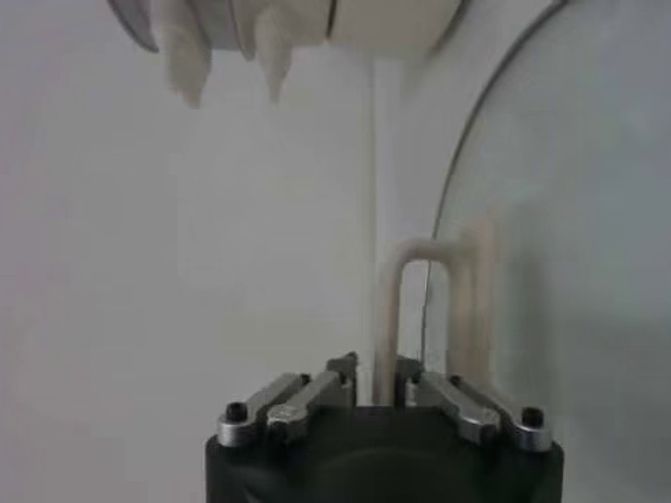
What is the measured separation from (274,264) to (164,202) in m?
0.15

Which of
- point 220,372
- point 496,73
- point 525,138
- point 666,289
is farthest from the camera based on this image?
point 220,372

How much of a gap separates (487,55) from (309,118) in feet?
1.11

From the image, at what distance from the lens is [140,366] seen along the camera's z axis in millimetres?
544

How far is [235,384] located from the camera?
1.802 feet

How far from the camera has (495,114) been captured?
0.851ft

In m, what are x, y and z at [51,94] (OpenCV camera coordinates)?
(-0.345, -0.190, 0.558)

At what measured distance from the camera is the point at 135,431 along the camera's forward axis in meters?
0.54

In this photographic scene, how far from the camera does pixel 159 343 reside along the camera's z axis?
1.794 feet

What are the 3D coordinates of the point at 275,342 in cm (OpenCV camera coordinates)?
(-7.3, 11.2, 55.6)

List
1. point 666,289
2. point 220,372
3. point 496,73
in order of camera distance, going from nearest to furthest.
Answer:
point 666,289
point 496,73
point 220,372

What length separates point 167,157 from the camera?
0.56 meters

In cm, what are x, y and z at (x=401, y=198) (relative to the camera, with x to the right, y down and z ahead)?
(6.7, -5.3, 45.5)

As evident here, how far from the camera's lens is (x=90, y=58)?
564 mm

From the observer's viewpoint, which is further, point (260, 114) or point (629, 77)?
point (260, 114)

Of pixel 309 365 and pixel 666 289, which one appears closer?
pixel 666 289

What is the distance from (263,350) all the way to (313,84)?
0.34 meters

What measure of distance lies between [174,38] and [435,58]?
0.19 m

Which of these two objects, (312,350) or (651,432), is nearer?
(651,432)

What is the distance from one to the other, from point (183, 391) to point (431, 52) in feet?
1.50

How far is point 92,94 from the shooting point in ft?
1.84

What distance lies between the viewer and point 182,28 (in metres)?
0.26

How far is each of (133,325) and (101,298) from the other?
4.9 cm
